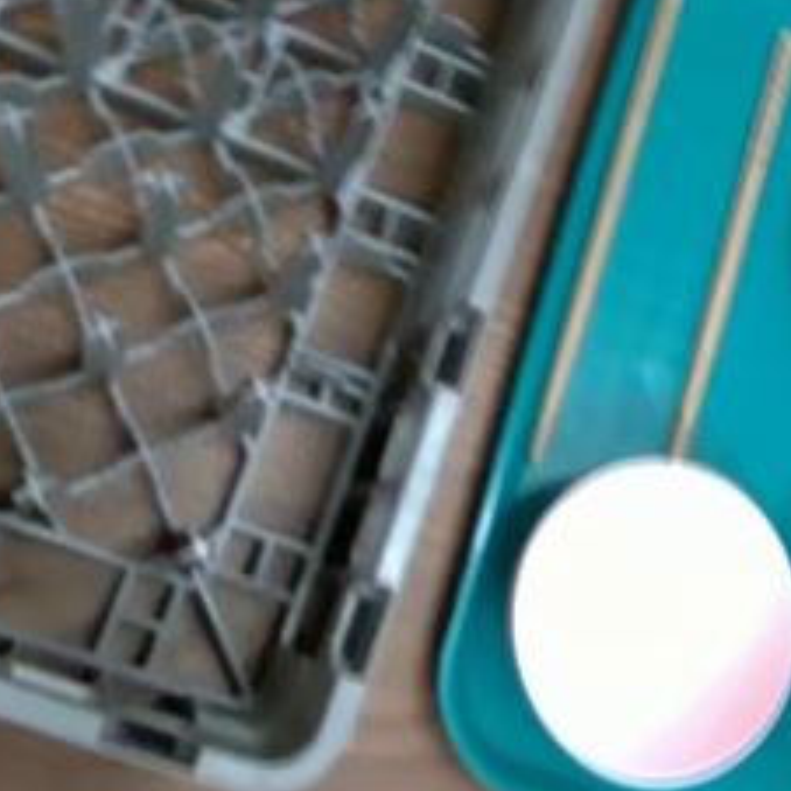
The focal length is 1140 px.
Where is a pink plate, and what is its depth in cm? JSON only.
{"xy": [656, 600], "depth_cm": 46.1}
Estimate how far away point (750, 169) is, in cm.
53.7
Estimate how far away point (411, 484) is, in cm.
36.0
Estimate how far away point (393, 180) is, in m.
0.481
